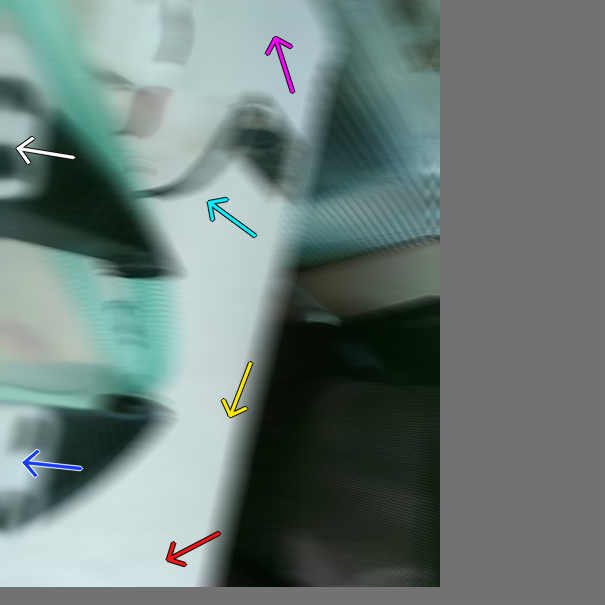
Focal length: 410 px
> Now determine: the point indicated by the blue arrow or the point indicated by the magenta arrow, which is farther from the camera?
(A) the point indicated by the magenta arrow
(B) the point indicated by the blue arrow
A
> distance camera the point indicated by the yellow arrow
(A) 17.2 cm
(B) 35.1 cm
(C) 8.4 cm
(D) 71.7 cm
B
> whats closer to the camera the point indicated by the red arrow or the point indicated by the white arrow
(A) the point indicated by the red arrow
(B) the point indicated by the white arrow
B
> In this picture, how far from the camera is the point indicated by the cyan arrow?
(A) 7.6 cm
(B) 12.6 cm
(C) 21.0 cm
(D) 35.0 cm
D
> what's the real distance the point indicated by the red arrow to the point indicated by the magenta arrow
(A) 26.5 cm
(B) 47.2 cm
B
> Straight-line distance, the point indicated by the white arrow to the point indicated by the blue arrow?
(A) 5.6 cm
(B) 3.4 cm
A
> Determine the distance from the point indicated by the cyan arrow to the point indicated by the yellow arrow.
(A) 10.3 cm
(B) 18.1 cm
B
